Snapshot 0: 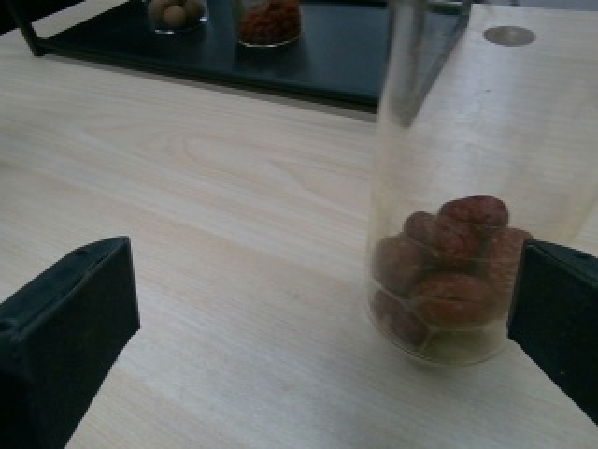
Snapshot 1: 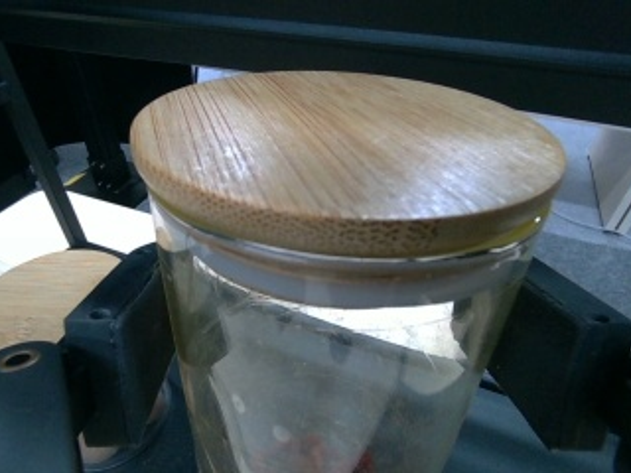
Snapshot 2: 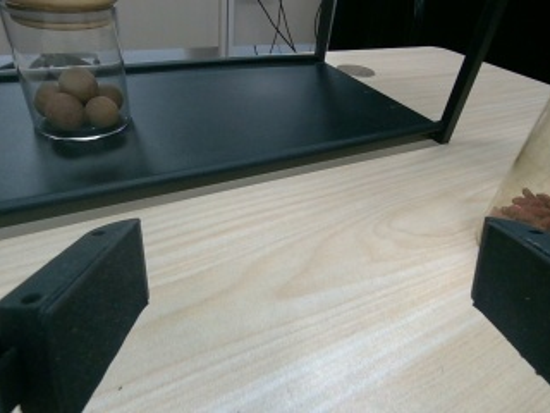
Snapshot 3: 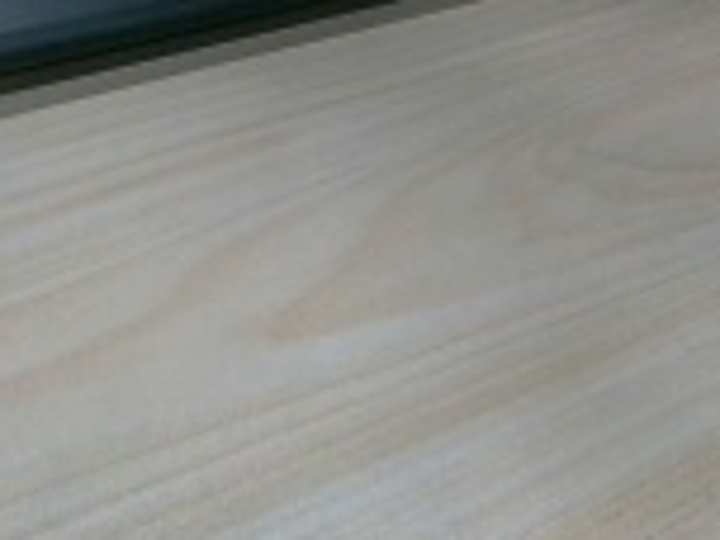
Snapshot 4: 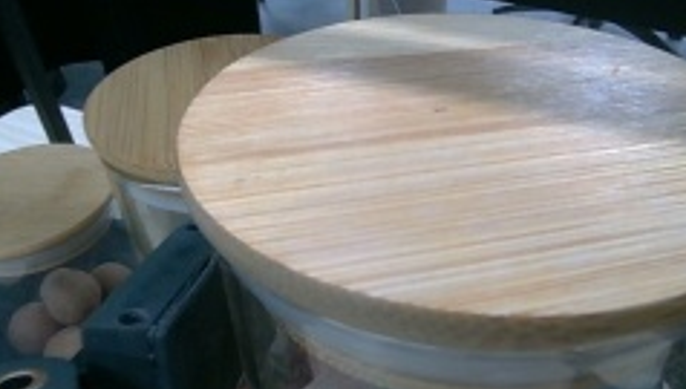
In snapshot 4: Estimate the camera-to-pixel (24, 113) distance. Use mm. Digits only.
497

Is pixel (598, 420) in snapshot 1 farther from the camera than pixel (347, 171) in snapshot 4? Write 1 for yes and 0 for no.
1

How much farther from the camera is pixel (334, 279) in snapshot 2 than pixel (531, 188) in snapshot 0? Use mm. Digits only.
84

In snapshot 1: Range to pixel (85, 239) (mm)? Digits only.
316

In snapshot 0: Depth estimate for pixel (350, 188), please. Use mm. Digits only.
238

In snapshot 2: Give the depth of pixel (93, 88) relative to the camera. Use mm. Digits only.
235

